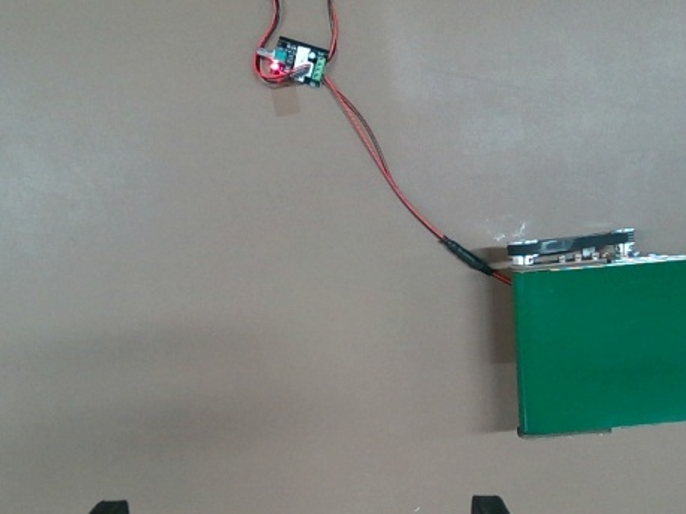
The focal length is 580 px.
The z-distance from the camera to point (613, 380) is 20.0 inches.
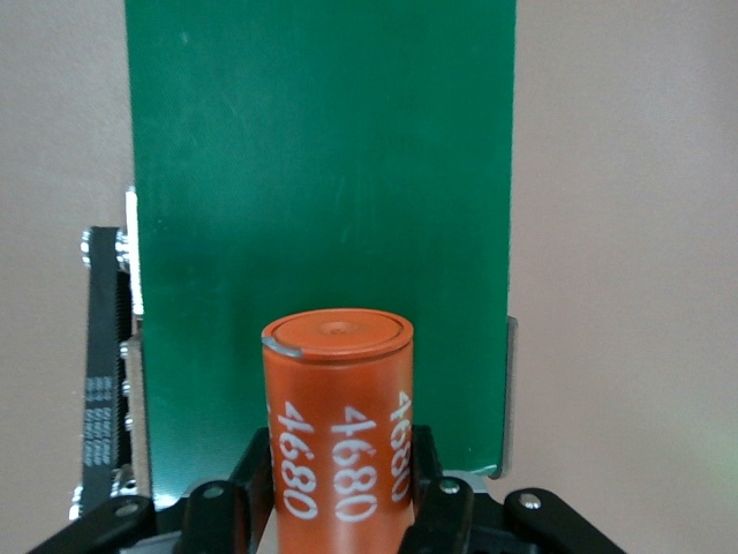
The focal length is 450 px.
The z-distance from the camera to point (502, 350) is 7.8 inches.
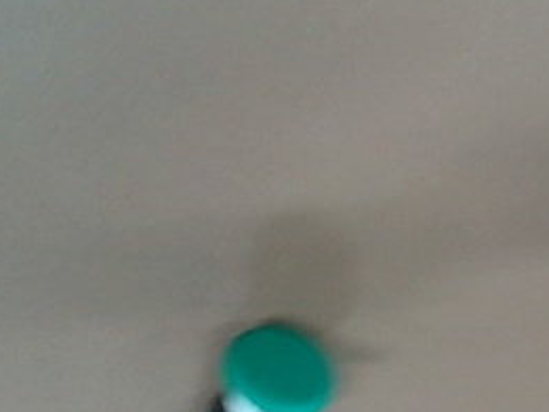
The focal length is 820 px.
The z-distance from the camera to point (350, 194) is 10.0 inches.
